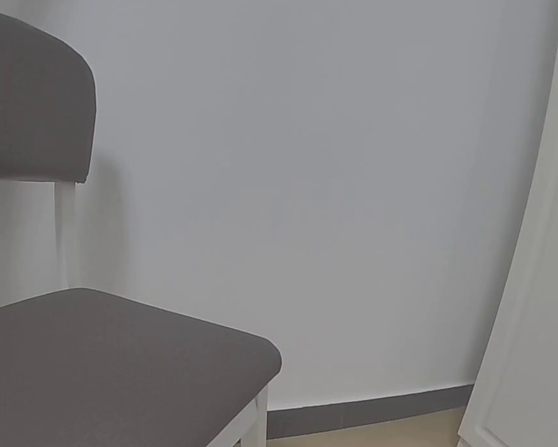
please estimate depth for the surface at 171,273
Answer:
0.657 m
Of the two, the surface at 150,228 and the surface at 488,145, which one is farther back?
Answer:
The surface at 488,145
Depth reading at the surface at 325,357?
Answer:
0.751 m
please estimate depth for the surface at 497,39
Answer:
0.742 m
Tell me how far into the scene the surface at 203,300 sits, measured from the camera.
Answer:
0.674 m
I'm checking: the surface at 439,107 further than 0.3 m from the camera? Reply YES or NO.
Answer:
YES
